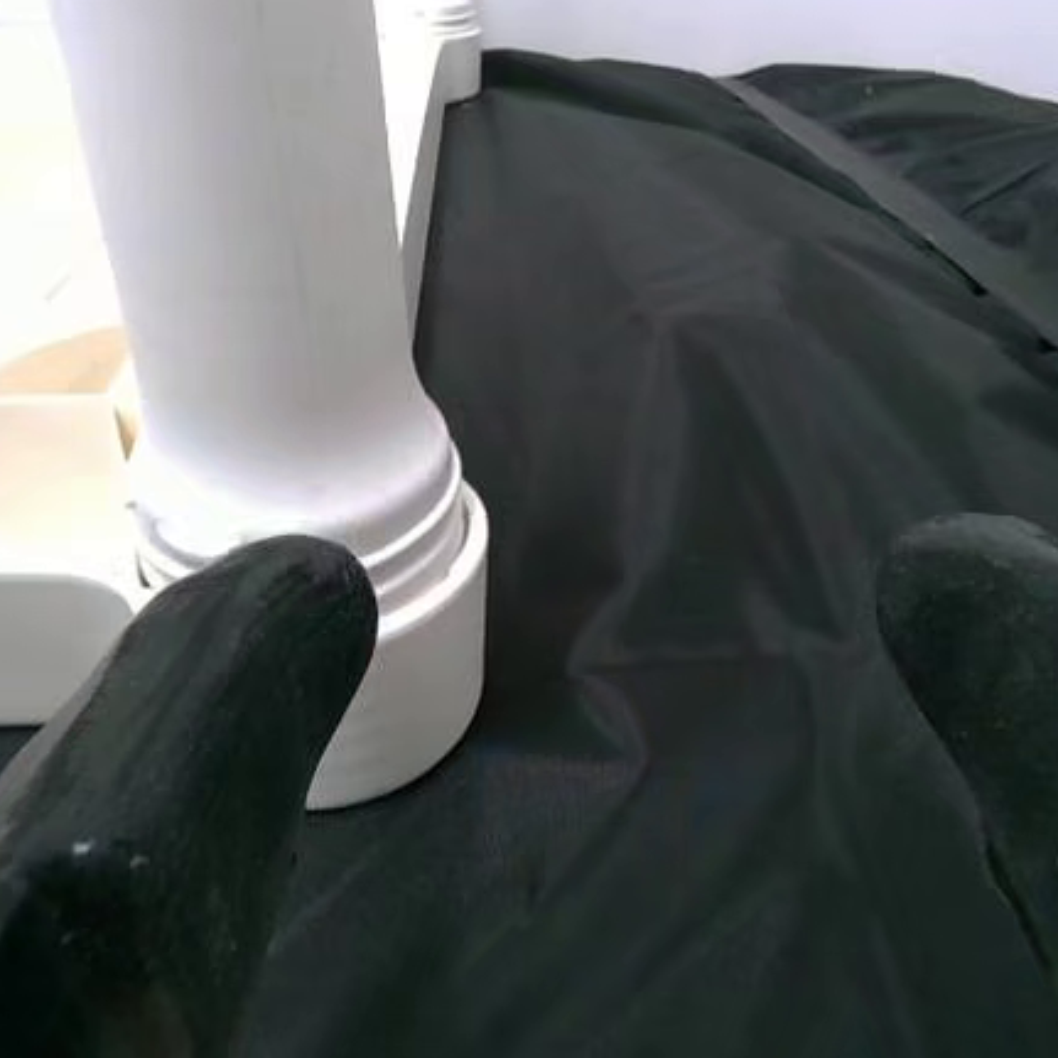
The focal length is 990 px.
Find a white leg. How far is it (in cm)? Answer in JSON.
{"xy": [212, 11], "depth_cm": 11.1}
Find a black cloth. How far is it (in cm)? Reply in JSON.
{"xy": [698, 843], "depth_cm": 14.3}
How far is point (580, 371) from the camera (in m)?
0.263
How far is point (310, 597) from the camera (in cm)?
8.7
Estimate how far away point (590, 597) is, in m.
0.188
